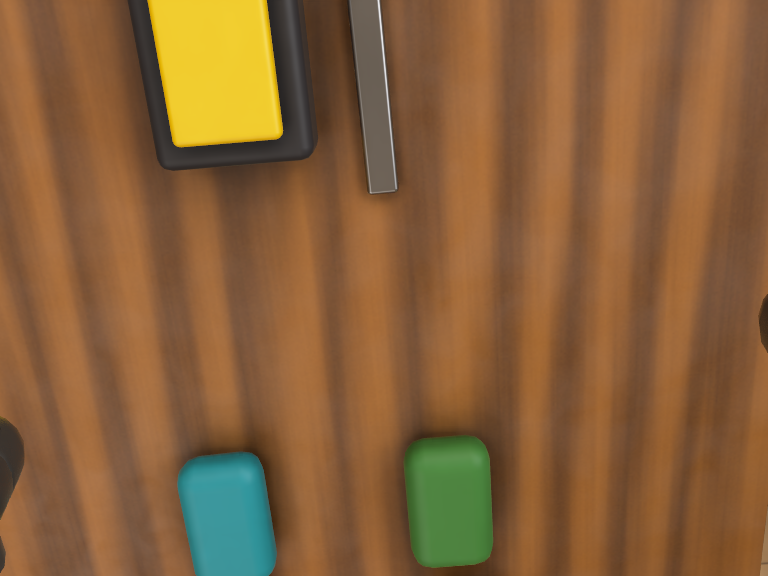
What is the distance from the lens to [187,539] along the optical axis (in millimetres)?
544

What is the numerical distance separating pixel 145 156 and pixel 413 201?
16.9 cm

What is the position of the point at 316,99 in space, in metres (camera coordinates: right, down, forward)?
(-0.041, -0.114, 0.437)

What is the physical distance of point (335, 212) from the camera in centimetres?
46.0

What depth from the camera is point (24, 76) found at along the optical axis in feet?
1.411

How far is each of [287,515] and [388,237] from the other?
0.228 meters

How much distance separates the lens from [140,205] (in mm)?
457

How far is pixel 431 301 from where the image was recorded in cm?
48.2

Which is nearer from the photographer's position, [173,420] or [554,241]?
[554,241]

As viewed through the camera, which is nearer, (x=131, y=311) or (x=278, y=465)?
(x=131, y=311)

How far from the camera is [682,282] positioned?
479 mm

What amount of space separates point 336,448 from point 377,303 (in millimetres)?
116

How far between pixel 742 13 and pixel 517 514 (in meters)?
0.368

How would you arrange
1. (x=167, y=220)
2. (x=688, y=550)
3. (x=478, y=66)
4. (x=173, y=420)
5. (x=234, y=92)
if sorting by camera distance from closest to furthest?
(x=234, y=92) < (x=478, y=66) < (x=167, y=220) < (x=173, y=420) < (x=688, y=550)

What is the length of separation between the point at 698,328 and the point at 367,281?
8.98 inches

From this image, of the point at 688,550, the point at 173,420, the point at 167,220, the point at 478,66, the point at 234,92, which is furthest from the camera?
the point at 688,550

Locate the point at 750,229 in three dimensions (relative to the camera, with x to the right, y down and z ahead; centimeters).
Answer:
(23.8, -3.8, 46.8)

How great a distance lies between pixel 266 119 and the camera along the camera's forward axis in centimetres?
38.4

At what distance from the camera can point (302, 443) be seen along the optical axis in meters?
0.517

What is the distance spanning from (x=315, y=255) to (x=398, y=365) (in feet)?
0.317

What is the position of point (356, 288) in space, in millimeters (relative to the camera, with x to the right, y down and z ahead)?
(-18, 0, 478)

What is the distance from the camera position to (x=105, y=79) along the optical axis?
431 millimetres

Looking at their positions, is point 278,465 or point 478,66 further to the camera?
point 278,465
